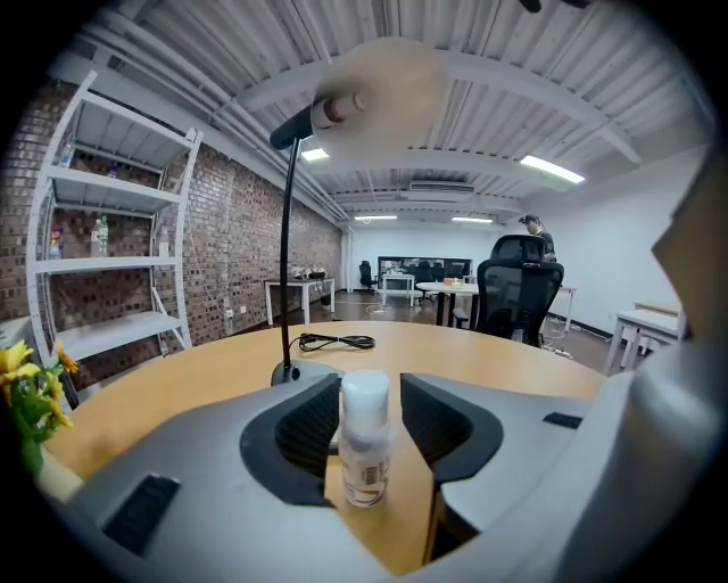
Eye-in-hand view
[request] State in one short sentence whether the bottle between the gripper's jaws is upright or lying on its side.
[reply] The bottle is upright.
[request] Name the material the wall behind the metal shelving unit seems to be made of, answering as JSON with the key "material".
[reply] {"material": "brick"}
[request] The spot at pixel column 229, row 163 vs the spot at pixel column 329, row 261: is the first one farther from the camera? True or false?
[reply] False
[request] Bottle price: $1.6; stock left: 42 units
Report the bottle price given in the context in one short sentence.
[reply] The bottle price is $1.6.
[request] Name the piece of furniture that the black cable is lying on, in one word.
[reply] Table
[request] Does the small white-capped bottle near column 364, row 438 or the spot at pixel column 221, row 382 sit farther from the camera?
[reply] The spot at pixel column 221, row 382 is further away.
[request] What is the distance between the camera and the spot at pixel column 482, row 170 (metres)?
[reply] It's about 2.29 meters away.
